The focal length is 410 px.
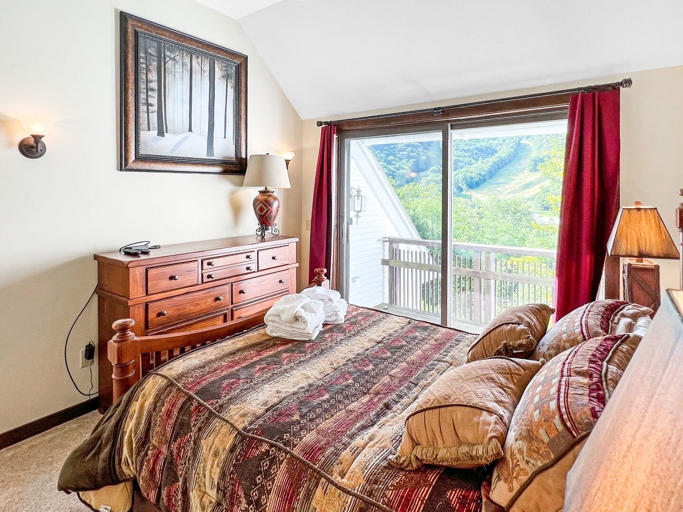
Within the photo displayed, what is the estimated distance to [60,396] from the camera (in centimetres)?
266

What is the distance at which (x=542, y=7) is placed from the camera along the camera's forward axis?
2.50 m

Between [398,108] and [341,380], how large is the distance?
9.00 ft

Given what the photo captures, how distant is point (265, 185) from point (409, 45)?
5.09ft

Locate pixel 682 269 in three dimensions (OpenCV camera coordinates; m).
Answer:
(1.38, 0.06, 1.66)

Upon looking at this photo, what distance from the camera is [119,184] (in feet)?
9.37

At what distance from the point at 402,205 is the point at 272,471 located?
2989 millimetres

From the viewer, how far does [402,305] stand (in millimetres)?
4059

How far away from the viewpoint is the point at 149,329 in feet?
8.47

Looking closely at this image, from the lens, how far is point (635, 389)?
0.37m

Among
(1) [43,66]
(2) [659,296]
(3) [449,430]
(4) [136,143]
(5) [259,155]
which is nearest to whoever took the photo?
(3) [449,430]

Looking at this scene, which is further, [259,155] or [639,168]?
[259,155]

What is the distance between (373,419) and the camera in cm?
137

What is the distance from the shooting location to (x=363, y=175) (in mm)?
4137

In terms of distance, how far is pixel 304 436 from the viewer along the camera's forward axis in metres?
1.25

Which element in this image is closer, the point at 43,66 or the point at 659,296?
the point at 659,296

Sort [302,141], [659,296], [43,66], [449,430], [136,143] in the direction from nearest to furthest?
[449,430] < [659,296] < [43,66] < [136,143] < [302,141]

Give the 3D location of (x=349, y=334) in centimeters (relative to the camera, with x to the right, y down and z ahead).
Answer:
(4, 42, 218)

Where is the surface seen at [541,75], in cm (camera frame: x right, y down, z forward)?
(141, -127, 288)

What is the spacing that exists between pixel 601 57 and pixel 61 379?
4.06m

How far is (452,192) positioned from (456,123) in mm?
557

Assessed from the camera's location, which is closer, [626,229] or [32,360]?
[626,229]

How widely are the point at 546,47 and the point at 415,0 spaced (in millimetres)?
929
